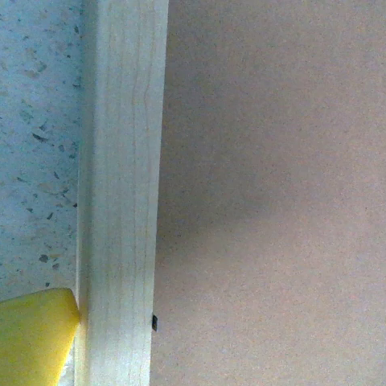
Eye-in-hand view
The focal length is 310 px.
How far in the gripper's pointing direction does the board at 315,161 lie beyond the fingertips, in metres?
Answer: about 0.07 metres
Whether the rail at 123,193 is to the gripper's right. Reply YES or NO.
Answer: NO
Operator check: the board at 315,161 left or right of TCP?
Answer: right
